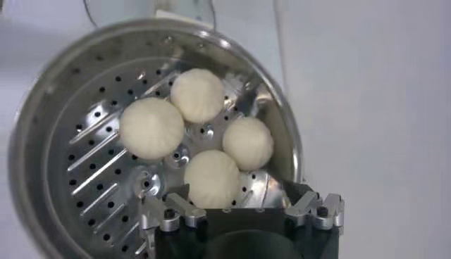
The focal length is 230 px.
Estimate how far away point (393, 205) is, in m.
0.363
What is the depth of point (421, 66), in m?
0.346
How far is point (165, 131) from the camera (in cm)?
26.5
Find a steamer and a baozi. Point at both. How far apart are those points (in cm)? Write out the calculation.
Steamer: at (42, 141), depth: about 23.7 cm
Baozi: at (151, 127), depth: about 25.8 cm
Difference in the image plane: about 10.8 cm
Depth difference = 25.8 - 23.7 = 2.1 cm
Straight-line distance = sqrt(difference in the image plane^2 + depth difference^2) = sqrt(10.8^2 + 2.1^2) = 11.0 cm
